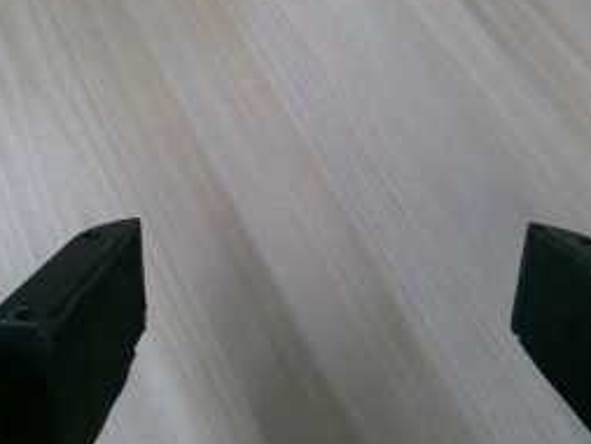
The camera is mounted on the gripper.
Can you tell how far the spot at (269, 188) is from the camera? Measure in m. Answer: 0.149 m
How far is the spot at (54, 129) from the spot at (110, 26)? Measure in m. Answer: 0.038 m
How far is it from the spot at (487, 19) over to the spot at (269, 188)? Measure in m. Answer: 0.090 m
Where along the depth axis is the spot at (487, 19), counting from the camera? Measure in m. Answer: 0.163 m
